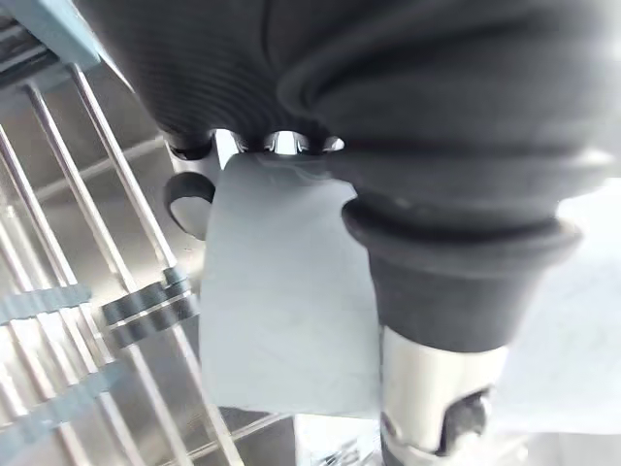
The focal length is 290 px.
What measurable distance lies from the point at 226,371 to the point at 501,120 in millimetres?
85

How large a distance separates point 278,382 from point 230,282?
31 millimetres

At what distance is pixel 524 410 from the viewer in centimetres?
8.6

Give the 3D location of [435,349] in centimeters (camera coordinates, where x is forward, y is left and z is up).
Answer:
(6.4, -2.5, -2.3)

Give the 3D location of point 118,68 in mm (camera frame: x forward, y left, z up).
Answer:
(67, 45, 40)

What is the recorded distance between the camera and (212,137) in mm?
106

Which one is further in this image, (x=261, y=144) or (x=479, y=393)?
(x=261, y=144)

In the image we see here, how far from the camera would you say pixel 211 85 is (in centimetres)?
6.7

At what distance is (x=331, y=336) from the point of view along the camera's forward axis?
3.14 inches

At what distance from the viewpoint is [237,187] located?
3.61 inches

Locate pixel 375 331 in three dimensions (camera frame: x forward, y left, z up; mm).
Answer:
(79, -16, -24)

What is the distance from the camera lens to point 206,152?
10.8cm

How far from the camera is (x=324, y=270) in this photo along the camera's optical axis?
0.082 metres

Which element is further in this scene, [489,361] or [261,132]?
[261,132]

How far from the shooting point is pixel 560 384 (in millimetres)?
82

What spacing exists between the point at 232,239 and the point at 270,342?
3.1cm

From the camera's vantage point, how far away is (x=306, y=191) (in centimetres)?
8.8

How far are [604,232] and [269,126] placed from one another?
96 millimetres

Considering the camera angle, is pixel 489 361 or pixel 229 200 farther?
pixel 229 200

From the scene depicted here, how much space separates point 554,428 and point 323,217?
96mm
